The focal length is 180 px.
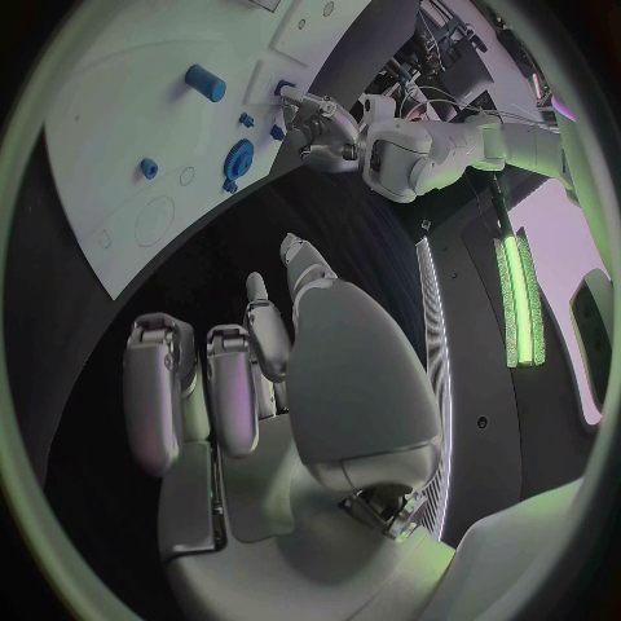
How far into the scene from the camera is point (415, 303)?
1.55m

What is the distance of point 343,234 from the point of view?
1073 millimetres

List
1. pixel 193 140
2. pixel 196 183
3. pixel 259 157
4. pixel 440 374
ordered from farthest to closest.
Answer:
pixel 440 374 > pixel 259 157 > pixel 196 183 > pixel 193 140

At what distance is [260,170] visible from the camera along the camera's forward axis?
35.9 cm

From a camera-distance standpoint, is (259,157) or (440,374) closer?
(259,157)

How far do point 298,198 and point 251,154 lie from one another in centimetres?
68.0

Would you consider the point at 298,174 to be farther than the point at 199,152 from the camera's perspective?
Yes

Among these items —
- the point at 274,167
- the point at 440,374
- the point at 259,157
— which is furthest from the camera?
the point at 440,374

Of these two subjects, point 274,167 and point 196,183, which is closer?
point 196,183

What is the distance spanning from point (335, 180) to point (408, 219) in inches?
60.28

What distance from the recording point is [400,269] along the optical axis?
1.54m

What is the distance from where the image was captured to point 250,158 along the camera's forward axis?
9.98 inches

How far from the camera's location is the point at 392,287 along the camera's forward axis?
1298 mm

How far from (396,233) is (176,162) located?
7.243 ft

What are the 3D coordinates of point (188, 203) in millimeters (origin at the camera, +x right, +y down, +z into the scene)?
(-181, -131, 217)

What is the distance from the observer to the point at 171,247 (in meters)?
0.26

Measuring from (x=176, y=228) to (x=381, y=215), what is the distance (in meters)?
1.97

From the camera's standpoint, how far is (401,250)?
5.799 feet

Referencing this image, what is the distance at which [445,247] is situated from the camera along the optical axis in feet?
5.73

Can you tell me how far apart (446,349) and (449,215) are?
5.704 feet

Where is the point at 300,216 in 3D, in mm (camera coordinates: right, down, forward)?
(-21, -378, 845)

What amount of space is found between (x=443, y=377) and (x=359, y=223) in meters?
1.23

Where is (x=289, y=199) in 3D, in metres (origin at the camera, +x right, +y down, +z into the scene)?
(-0.080, -0.444, 0.820)
